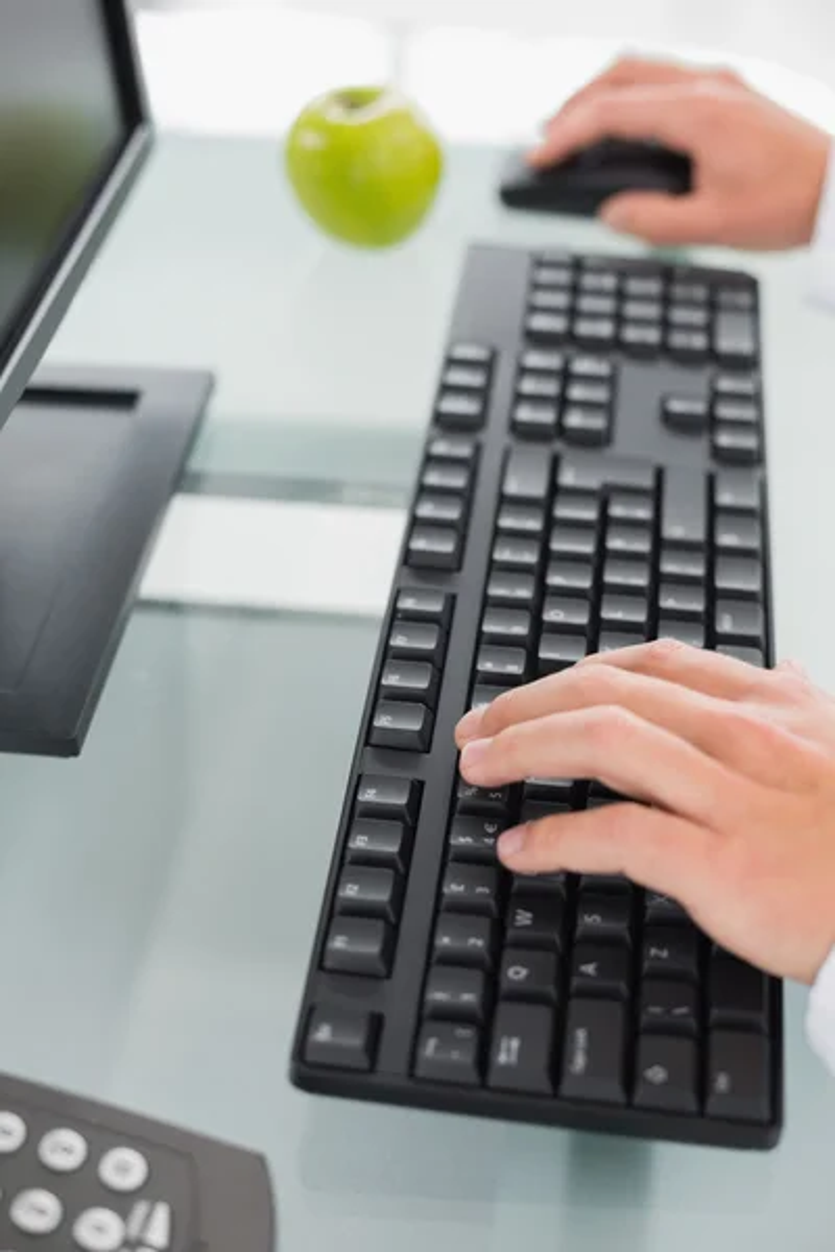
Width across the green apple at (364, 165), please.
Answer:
7.7 centimeters
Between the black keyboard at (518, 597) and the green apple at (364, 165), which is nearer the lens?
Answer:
The black keyboard
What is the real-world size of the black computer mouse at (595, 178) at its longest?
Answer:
9.5 centimeters
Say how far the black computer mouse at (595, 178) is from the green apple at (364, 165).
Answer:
12.3 centimeters
